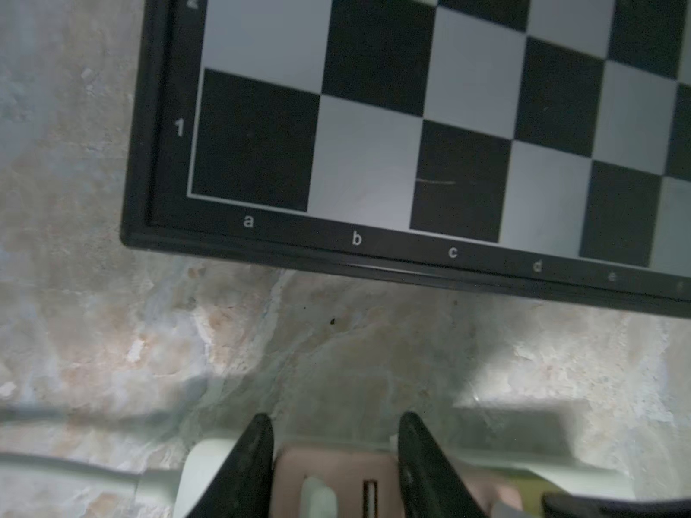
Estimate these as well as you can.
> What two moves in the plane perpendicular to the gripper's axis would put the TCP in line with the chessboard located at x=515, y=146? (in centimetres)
Shift 6.9 cm right and 7.6 cm up.
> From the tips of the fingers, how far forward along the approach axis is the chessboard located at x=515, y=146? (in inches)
Around 2.1 in to go.
